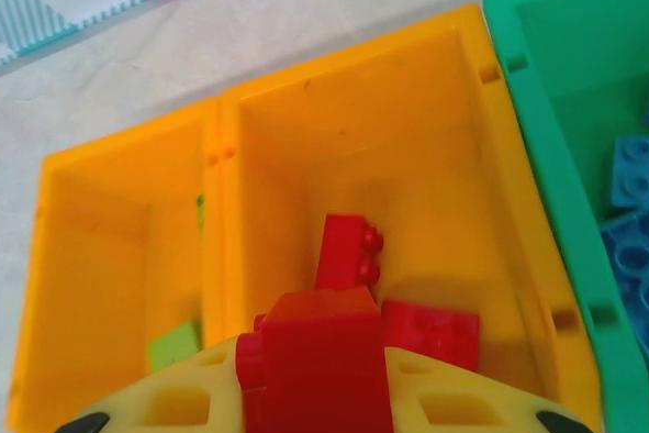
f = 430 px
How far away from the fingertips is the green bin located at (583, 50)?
7.0 inches
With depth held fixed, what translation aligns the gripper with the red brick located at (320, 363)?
left by 0.0 inches, up by 1.1 inches
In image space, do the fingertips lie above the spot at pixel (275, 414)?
yes
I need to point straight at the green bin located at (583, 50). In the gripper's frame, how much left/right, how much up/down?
right by 4.5 inches, up by 2.0 inches
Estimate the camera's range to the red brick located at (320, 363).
2.3 inches
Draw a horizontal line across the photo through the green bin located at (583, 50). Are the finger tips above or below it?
below
